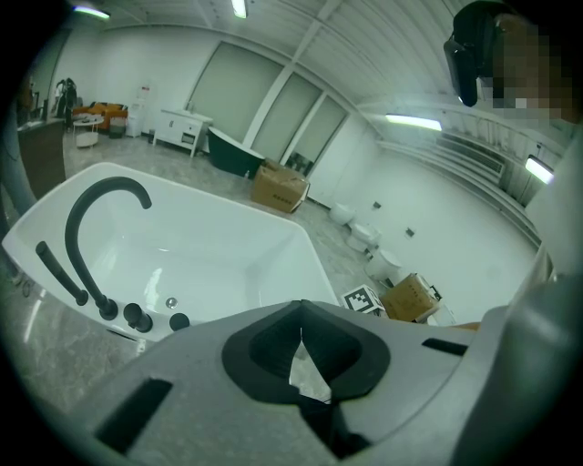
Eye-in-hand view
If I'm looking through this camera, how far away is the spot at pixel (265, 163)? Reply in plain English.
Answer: The spot at pixel (265, 163) lies at roughly 8.6 ft from the camera.
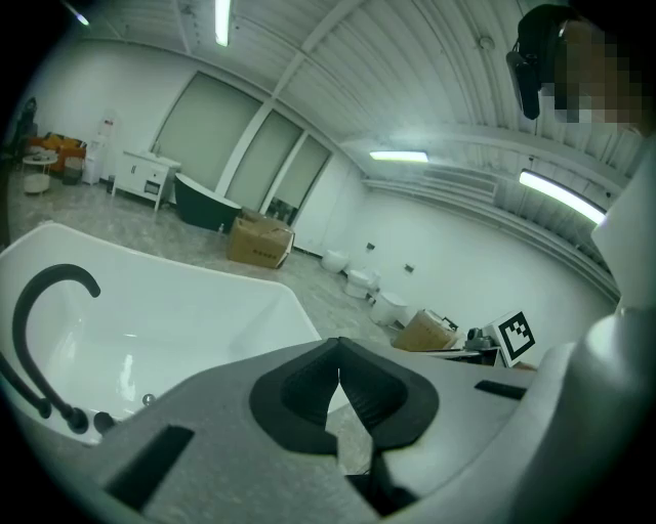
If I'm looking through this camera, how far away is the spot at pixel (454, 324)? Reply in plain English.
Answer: The spot at pixel (454, 324) lies at roughly 6.8 ft from the camera.
